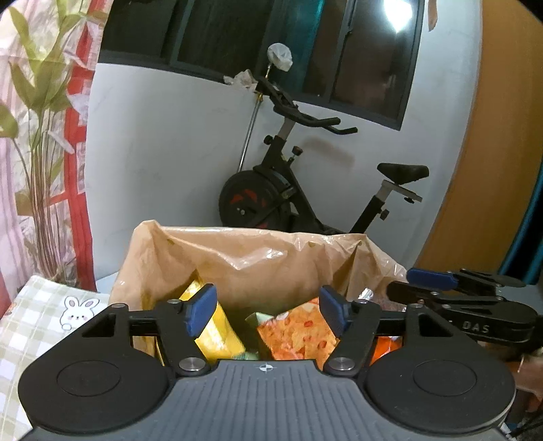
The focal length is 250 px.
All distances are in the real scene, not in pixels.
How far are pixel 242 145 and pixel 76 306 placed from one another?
1446 millimetres

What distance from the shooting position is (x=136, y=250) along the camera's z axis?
0.686 ft

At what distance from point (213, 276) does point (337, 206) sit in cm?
126.3

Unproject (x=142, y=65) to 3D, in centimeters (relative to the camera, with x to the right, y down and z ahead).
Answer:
(-54.0, -71.3, 84.3)

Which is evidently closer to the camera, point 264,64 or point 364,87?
point 364,87

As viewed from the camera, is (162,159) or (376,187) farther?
(376,187)

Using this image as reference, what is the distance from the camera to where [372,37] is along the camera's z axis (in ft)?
3.724

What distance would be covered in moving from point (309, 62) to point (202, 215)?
51.00 inches

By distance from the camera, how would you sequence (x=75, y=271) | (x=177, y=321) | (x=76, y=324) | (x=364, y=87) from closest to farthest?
(x=177, y=321) < (x=76, y=324) < (x=75, y=271) < (x=364, y=87)

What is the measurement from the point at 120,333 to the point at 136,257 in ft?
0.484

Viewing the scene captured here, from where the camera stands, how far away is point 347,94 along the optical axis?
1.345 metres

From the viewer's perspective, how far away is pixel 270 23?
136.4 cm

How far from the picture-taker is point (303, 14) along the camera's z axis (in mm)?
1368

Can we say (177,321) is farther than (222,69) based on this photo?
No

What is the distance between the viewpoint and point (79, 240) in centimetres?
58.9

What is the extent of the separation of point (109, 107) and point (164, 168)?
44.6 centimetres

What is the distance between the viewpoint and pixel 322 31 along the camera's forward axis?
135.3 cm

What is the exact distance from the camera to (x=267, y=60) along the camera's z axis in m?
1.465

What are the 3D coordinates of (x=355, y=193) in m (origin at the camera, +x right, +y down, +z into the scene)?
(0.505, -0.199, 1.363)

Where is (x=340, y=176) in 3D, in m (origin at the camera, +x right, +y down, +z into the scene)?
(0.425, -0.299, 1.393)

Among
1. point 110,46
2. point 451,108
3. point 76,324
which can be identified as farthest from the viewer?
point 451,108

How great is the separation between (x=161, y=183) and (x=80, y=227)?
2.136 ft

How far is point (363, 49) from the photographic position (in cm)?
119.7
